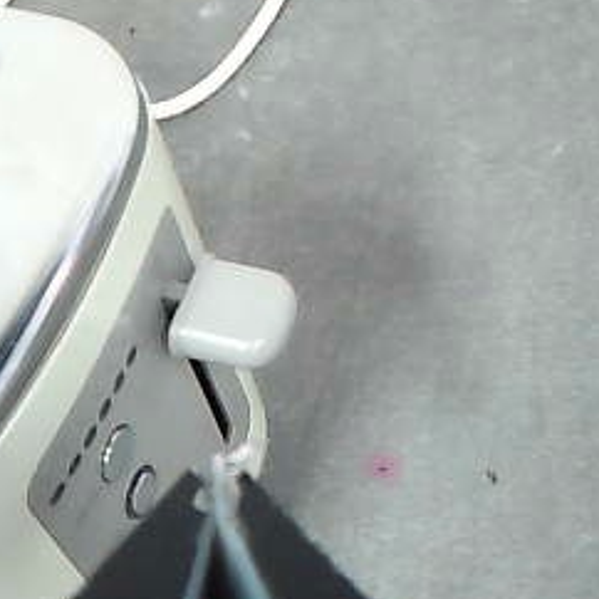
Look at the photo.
The button at (236, 310) has a width of 2.8 cm.
Along the camera's viewing axis, the button at (236, 310) is 28.1 cm out.
